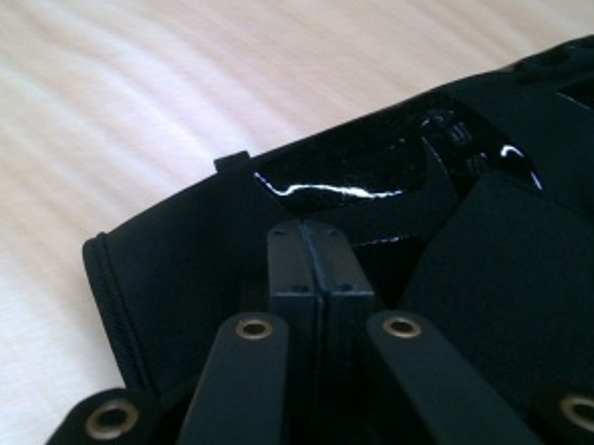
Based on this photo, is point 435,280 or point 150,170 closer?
point 435,280

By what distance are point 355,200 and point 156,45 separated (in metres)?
0.094

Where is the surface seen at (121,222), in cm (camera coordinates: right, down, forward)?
(-5.0, 0.0, 12.2)

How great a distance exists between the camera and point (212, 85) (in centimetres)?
14.6

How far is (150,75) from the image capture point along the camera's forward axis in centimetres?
14.4

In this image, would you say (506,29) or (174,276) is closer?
(174,276)

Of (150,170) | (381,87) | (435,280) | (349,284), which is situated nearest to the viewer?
(349,284)

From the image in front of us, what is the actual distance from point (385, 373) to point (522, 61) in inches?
5.43

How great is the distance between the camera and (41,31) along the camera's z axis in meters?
0.146

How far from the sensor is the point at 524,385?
0.095m

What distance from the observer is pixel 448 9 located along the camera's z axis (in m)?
0.175

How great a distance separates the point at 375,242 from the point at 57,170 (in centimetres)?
9.4

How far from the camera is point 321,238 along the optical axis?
0.093 metres

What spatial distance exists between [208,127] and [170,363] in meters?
0.079

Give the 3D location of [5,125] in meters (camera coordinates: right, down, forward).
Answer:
(-0.091, -0.030, 0.129)

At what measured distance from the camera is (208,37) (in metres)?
0.154

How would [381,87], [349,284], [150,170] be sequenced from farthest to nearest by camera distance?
[381,87]
[150,170]
[349,284]

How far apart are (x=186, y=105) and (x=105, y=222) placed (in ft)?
0.154

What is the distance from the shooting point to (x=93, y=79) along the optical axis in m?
0.141

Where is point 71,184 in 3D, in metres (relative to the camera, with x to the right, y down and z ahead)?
(-0.067, -0.011, 0.124)

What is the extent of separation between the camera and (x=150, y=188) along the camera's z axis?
12.8cm
